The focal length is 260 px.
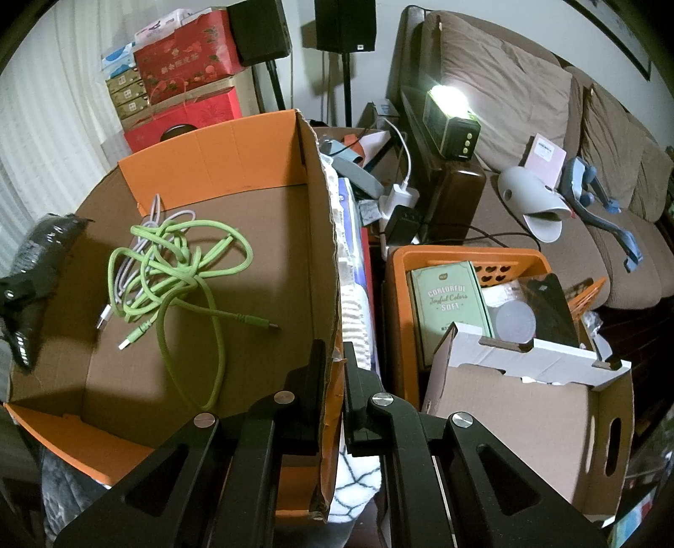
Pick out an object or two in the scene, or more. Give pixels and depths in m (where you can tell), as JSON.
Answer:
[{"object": "tangled green cable", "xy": [181, 270]}, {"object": "sofa", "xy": [527, 127], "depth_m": 0.516}, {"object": "orange basket", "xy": [468, 257], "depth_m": 0.304}, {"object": "white cable", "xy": [156, 211]}, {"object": "lit lamp", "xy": [451, 114], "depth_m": 0.310}, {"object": "white-edged cardboard box", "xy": [527, 413], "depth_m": 0.180}]

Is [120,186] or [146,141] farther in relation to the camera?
[146,141]

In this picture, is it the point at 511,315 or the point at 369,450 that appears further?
the point at 511,315

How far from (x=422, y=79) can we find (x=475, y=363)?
891 millimetres

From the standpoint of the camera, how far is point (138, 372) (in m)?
0.17

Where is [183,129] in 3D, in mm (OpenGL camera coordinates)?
(-373, 384, -500)

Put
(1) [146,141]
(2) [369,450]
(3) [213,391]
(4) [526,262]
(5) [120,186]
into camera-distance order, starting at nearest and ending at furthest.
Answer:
(2) [369,450] → (3) [213,391] → (5) [120,186] → (4) [526,262] → (1) [146,141]

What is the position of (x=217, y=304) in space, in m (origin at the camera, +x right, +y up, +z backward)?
(-0.095, -0.020, -0.202)

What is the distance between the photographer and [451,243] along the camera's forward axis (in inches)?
17.34

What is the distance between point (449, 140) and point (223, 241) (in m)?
0.35

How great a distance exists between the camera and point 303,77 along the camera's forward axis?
78.5 cm

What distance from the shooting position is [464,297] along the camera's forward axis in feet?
0.86

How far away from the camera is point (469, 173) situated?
334 millimetres

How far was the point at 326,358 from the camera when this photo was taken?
8.9 centimetres

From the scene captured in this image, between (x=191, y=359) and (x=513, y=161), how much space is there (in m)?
0.89

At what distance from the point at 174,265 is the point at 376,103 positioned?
898 millimetres

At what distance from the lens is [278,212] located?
26.3 centimetres

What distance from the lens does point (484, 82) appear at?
0.48 meters
